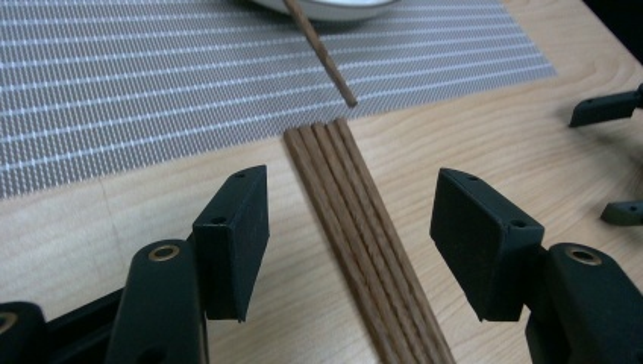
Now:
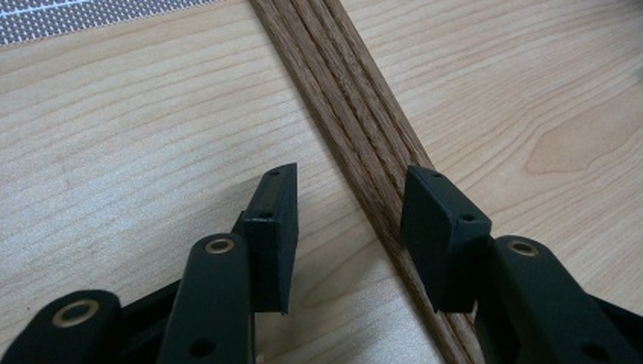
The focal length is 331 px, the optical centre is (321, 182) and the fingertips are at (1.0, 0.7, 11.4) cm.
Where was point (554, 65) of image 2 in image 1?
[521, 201]
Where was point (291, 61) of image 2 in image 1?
[319, 203]
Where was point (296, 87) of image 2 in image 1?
[321, 222]
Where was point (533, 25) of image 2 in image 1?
[504, 165]
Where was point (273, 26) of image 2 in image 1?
[306, 170]
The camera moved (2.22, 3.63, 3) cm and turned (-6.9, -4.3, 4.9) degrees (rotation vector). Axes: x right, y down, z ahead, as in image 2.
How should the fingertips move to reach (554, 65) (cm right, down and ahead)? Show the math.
Match in image 1: (521, 201)
Lens distortion: small
With the camera's turn undone = (521, 201) rotated by (6.9, 4.3, -4.9) degrees = (557, 142)
Shift in y = 142 - 65 = 77 px
Pixels from centre = 142 - 182 = -40 px
Depth = (focal length · move down - pixels from centre · move ahead) / shift = (331 · 3.63 - (-40) · 3) / 77 = (1201.53 - (-120)) / 77 = 1321.53 / 77 = 17.2 cm
Right of the camera ≈ 12.3 cm
Down from the camera ≈ -6.1 cm
From the fingertips = (right, down, depth) - fingertips = (12.3, -6.1, 17.2) - (1.0, 0.7, 11.4) = (11.3, -6.8, 5.8) cm
Between the fingers? no
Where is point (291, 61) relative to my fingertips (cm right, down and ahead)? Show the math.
Match in image 1: (319, 203)
Lens distortion: small
With the camera's turn undone = (319, 203) rotated by (6.9, 4.3, -4.9) degrees = (344, 162)
Shift in y = 162 - 61 = 101 px
Pixels from centre = 162 - 182 = -20 px
Depth = (focal length · move down - pixels from centre · move ahead) / shift = (331 · 3.63 - (-20) · 3) / 101 = (1201.53 - (-60)) / 101 = 1261.53 / 101 = 12.5 cm
Right of the camera = (x - centre x) · depth / focal length = (291 - 321) · 12.5 / 331 = -1.1 cm
Down from the camera = (y - centre y) · depth / focal length = (61 - 182) · 12.5 / 331 = -4.6 cm
From the fingertips = (right, down, depth) - fingertips = (-1.1, -4.6, 12.5) - (1.0, 0.7, 11.4) = (-2.1, -5.3, 1.1) cm
Between the fingers? no
